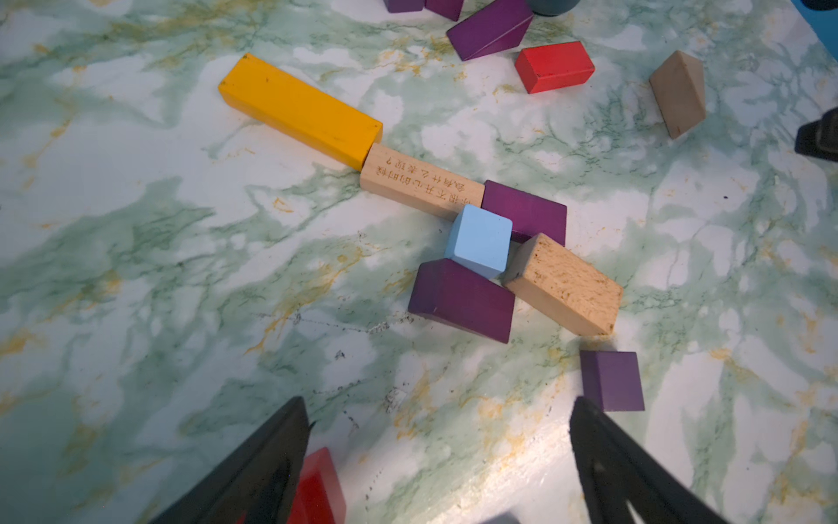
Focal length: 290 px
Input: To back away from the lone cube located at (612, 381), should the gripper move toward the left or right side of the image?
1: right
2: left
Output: 2
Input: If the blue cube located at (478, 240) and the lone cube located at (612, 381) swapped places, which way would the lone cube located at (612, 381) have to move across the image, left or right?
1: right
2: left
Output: 2
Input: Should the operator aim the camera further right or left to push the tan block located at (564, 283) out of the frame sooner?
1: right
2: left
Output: 2
